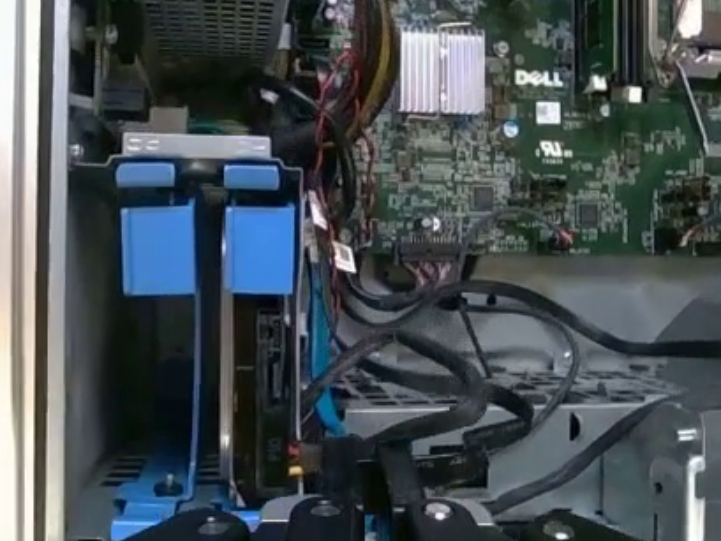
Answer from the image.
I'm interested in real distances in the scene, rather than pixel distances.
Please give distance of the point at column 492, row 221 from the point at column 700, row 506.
Around 0.173 m
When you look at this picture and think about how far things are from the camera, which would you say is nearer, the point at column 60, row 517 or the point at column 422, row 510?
The point at column 422, row 510
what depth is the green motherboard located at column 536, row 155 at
Around 0.371 m
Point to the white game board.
Not found
